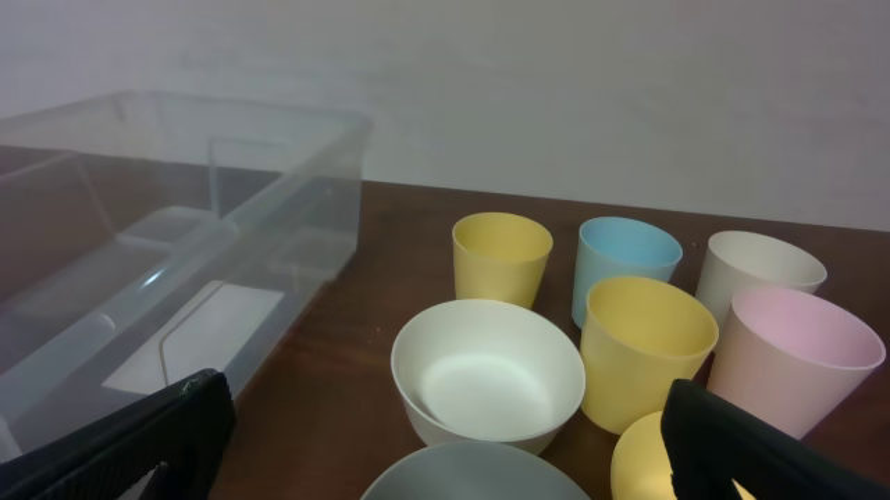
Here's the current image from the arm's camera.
### How far should I advance the hand so its fingertips are level with the yellow cup at column 502, row 242 (cm)? A rough figure will do.
27 centimeters

### What side-to-side motion aligns the claw with the white bowl at column 487, row 360 (cm)? A rough figure will do.
Right: 3 centimeters

### Tell me the distance from the viewpoint to the white bowl at column 487, row 360. (Unit: cm) A rough figure will do.
33 centimeters

